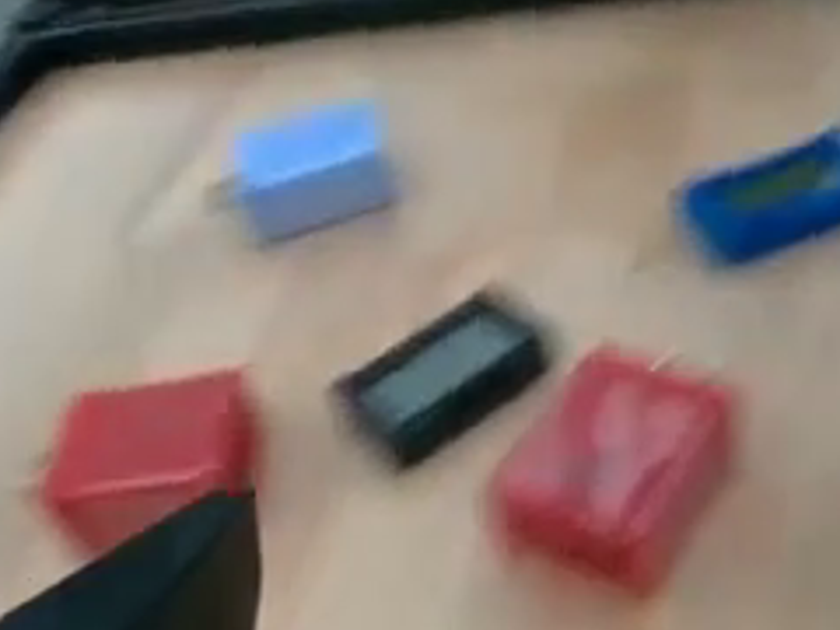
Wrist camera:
Query: The gripper's maximum opening is 30 mm. Is the pale blue block at <316, 176> narrow enough to go between the fingers? Answer in JSON.
Result: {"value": false}
Query: Toward the pale blue block at <316, 176>: must the red block at <610, 474> shift left or right in the frame? Answer in JSON.
Result: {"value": "left"}
Query: With the pale blue block at <316, 176> as the fixed target, is the red block at <610, 474> moved down or up in the image? Answer in JSON.
Result: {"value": "up"}
Query: If the red block at <610, 474> were pushed to the pale blue block at <316, 176>, would it move closer to the viewer or farther from the viewer? Answer in JSON.
Result: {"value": "farther"}
Query: Would a 70 mm gap between the fingers be too small for the red block at <610, 474>? Answer in JSON.
Result: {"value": false}
